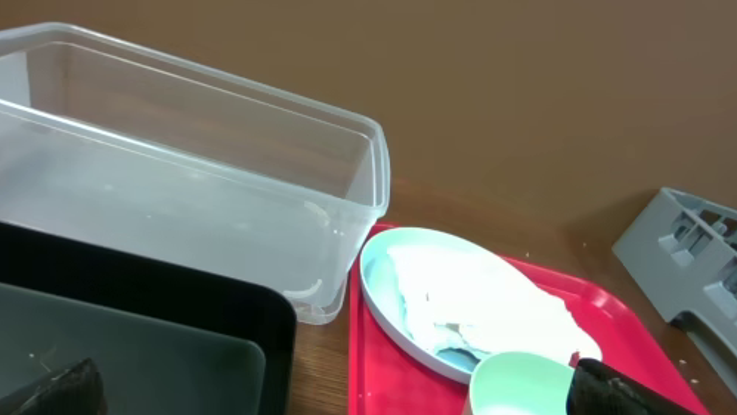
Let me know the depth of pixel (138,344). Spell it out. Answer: Two hundred seventy-nine millimetres
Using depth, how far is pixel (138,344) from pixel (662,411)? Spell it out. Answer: Two hundred eighty millimetres
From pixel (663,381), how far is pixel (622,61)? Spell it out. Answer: Three hundred forty-eight millimetres
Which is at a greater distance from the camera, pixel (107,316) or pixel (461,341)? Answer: Pixel (461,341)
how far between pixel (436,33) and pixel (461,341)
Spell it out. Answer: Three hundred fifty-eight millimetres
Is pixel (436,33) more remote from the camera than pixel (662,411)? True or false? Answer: True
